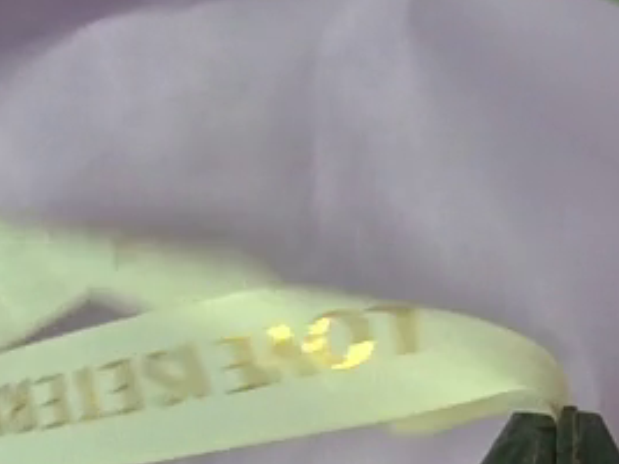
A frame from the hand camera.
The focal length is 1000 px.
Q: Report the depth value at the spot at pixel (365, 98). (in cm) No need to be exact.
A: 21 cm
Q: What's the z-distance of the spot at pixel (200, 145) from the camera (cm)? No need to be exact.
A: 22 cm
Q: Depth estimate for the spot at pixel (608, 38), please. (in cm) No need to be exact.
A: 21 cm
